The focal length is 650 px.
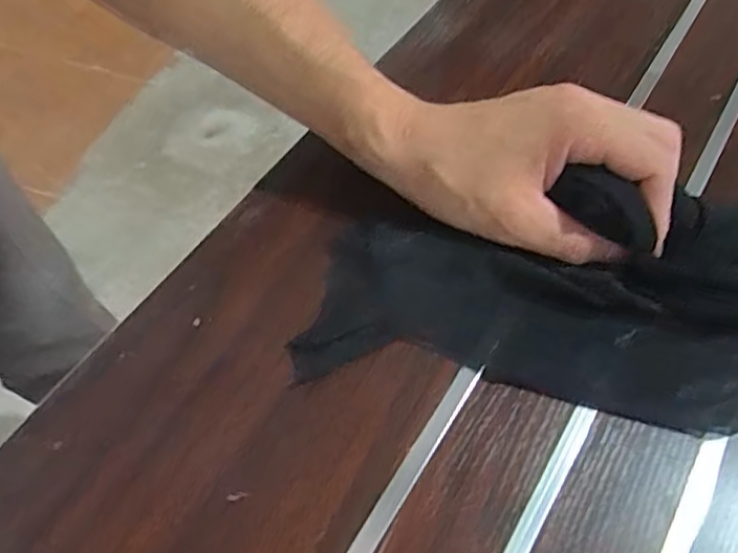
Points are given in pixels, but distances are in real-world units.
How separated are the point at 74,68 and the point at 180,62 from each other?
1.045ft

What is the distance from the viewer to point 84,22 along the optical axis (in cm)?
172.1

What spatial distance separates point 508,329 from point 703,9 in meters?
0.279

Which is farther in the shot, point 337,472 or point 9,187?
point 9,187

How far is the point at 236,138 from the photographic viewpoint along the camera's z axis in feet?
5.150

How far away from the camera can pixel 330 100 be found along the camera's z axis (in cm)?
30.0

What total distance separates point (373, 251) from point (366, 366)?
0.192 ft

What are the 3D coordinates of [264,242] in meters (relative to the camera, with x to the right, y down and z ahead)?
(-0.052, -0.017, 0.328)

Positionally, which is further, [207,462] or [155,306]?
[155,306]

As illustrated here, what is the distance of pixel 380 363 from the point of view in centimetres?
28.3

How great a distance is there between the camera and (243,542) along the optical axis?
24.9cm

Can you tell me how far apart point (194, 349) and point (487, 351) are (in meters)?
0.132

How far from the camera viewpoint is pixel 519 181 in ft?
0.915

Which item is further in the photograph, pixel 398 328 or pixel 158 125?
pixel 158 125

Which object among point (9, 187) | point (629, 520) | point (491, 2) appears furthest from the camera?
point (9, 187)

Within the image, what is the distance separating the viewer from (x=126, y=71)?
1.698 m

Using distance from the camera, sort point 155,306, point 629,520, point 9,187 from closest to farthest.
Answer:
point 629,520, point 155,306, point 9,187

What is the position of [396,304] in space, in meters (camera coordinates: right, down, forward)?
(0.013, 0.013, 0.296)

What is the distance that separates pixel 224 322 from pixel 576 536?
17.6 cm

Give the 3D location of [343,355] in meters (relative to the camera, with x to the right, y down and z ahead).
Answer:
(-0.011, 0.035, 0.286)

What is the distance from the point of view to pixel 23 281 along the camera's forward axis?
65.5 cm

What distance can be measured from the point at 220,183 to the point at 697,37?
1.259 meters

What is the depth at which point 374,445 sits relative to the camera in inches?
10.38
